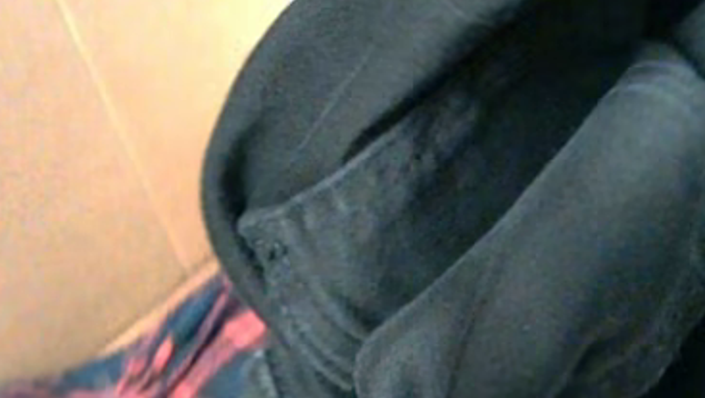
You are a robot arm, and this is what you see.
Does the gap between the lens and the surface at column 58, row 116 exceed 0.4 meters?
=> yes
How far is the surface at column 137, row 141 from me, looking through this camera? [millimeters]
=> approx. 567 millimeters
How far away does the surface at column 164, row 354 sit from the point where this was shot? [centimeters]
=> approx. 51.2 centimeters
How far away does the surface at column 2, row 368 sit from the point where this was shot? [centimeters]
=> approx. 52.9 centimeters
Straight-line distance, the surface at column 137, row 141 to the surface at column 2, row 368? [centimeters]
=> approx. 21.2 centimeters
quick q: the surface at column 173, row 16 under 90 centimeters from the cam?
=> yes
